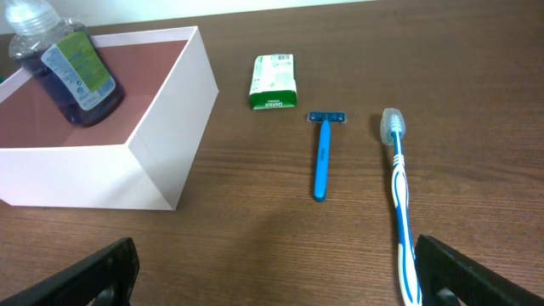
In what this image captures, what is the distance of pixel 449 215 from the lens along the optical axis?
0.741 feet

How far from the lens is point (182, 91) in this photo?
277 millimetres

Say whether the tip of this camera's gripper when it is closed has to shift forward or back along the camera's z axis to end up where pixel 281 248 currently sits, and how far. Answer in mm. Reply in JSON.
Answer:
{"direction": "forward", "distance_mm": 131}

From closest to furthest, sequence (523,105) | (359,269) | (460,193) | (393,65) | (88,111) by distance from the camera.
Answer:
(359,269), (460,193), (523,105), (88,111), (393,65)

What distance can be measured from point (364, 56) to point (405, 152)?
188 millimetres

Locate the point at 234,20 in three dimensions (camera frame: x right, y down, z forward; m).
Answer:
(-0.071, -0.262, 0.548)

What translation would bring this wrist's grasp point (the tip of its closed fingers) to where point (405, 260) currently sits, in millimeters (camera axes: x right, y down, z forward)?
(99, 44, 104)

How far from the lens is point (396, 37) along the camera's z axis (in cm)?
42.3

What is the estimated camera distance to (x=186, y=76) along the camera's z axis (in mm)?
286

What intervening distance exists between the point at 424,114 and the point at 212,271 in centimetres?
27.2

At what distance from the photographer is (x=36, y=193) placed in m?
0.26

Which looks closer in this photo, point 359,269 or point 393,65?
point 359,269

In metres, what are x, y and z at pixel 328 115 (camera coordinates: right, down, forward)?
(0.067, -0.042, 0.312)

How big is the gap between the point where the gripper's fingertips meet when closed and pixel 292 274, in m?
0.13

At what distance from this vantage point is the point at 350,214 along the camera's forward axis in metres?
0.24

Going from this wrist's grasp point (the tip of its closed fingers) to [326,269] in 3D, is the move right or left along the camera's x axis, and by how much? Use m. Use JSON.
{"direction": "right", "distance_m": 0.044}

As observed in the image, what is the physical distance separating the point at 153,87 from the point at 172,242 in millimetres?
238

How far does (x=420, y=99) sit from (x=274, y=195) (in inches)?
8.31

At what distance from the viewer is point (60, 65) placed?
29.8 cm

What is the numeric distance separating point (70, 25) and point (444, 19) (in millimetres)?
531

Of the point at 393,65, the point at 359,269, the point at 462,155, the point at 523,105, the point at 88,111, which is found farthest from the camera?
the point at 393,65

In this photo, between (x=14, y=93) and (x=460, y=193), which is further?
(x=14, y=93)

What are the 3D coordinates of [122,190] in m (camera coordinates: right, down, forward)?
(-0.130, 0.034, 0.242)

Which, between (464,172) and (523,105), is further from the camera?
(523,105)

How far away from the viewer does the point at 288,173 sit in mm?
276

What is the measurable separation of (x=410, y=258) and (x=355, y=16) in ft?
1.64

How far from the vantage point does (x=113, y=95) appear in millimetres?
363
